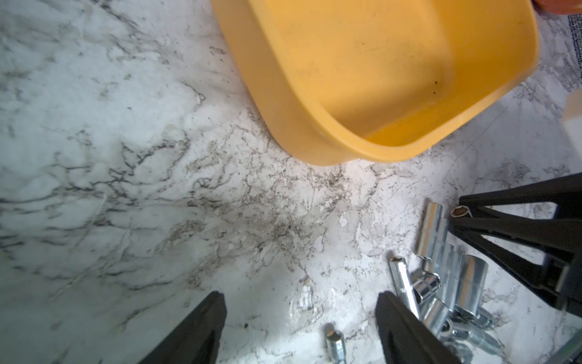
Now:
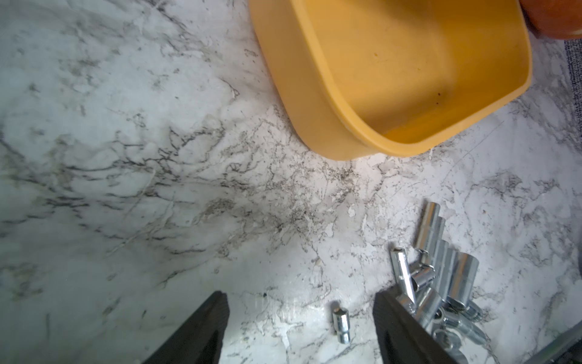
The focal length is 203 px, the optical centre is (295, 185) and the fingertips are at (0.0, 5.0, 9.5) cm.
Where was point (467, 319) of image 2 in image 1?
[478, 328]
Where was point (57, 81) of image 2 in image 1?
out of view
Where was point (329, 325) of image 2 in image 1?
[323, 351]
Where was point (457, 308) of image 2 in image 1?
[466, 317]
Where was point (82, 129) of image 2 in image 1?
[11, 154]
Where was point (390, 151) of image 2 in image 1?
[375, 157]
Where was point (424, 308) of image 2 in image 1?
[430, 322]
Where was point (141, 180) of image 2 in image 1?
[89, 208]
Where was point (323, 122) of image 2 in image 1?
[299, 127]
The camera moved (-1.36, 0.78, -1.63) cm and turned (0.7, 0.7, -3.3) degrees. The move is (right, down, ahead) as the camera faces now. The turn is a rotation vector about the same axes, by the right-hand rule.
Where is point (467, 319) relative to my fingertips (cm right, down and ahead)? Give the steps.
Same point in image 1: (478, 328)
Lens distortion: small
Without the rotation = (478, 328) rotated by (-0.7, -0.7, 3.3) degrees = (467, 340)
Parallax in y = 340 - 319 = 21 px
Pixels from centre = 340 - 185 = 155 px
Depth = (focal length * move down - pixels from centre * move ahead) / parallax = (203 * 0.78 - 155 * (-1.63)) / 21 = (158.34 - (-252.65)) / 21 = 410.99 / 21 = 19.6 cm
Right of the camera ~ 16.6 cm
Down from the camera ~ 12.2 cm
Offset = (right, down, depth) - fingertips = (16.6, 12.2, 19.6) - (0.0, 5.0, 9.5) = (16.6, 7.2, 10.1) cm
Is that point where the fingertips would close? no
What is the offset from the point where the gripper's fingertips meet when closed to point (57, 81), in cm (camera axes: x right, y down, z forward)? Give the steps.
Same point in image 1: out of view, so can't triangulate
Depth ~ 9.7 cm
Right of the camera ~ -11.4 cm
Down from the camera ~ -4.6 cm
Offset = (right, down, depth) - fingertips = (-11.4, -4.6, 9.7) - (0.0, 5.0, 9.5) = (-11.4, -9.6, 0.2) cm
Is that point where the fingertips would close? no
